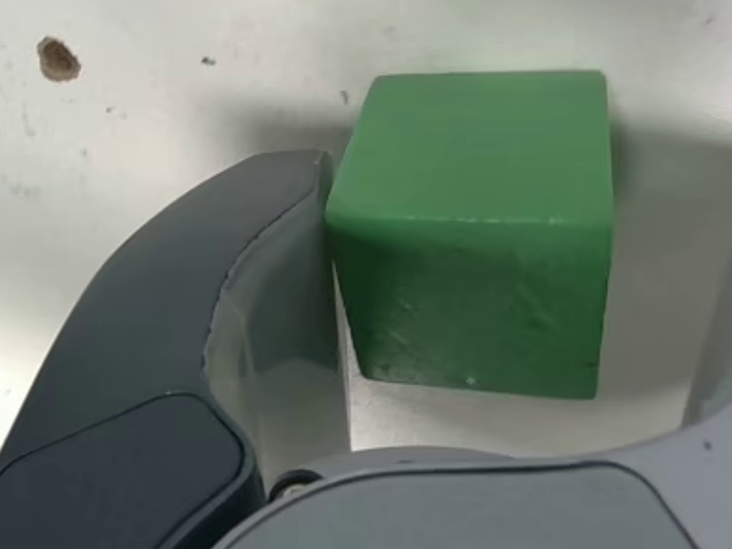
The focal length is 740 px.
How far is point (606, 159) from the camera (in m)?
0.103
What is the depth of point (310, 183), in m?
0.108
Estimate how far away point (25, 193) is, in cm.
18.2
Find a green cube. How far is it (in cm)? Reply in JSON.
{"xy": [468, 216], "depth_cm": 10.0}
